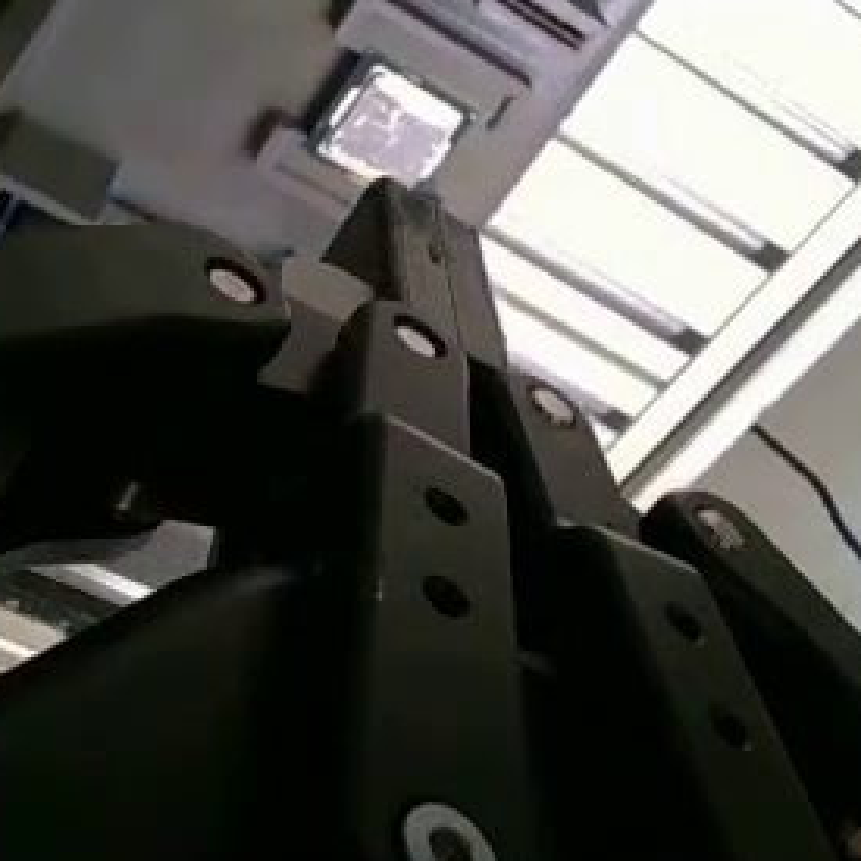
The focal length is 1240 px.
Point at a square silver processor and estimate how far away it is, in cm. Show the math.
Position in the image: (389, 126)
Edge pixels: (337, 101), (443, 162)
Size in pixels = √((443 − 337)² + (162 − 101)²) = 122 px
True size ≈ 3.5 cm
Depth = focal length × true size ÷ size in pixels = 1240 × 3.5 ÷ 122 = 35.6 cm
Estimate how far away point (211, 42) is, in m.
0.353
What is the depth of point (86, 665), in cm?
7.2
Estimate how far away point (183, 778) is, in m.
0.068
